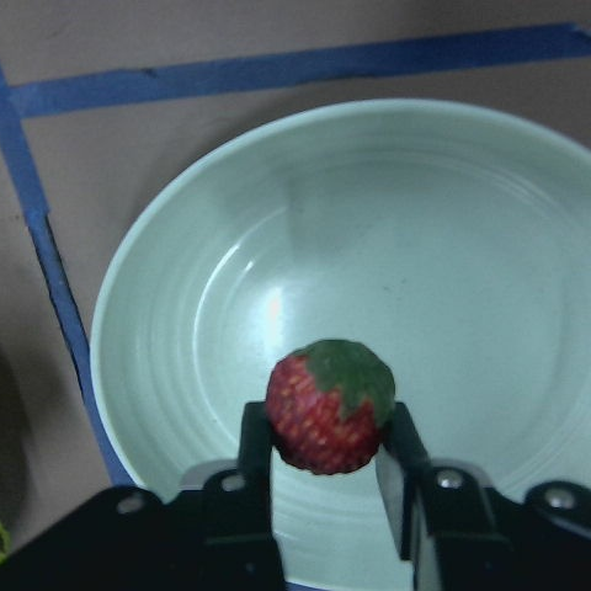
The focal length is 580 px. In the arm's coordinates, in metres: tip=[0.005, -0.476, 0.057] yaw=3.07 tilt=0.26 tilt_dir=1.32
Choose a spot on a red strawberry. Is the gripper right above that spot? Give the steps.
Red strawberry: pixel (329, 400)
Going straight down, the gripper lands at: (327, 433)
Error right in the picture: about 0.000 m
Error up in the picture: about 0.023 m
Picture right, in the arm's axes = (cos(yaw), sin(yaw)) = (cos(3.07), sin(3.07)) = (-0.997, 0.072)
Picture up, in the arm's axes = (-sin(yaw), cos(yaw)) = (-0.072, -0.997)
Move = error right * picture right + error up * picture up = 0.000 * (-0.997, 0.072) + 0.023 * (-0.072, -0.997) = (-0.002, -0.023) m
New position = tip + move = (0.005, -0.476) + (-0.002, -0.023) = (0.003, -0.499) m
Length of the move = sqrt((-0.002)^2 + (-0.023)^2) = 0.023 m
Lined up (within 0.02 m)? 0.023 >= 0.02, so no
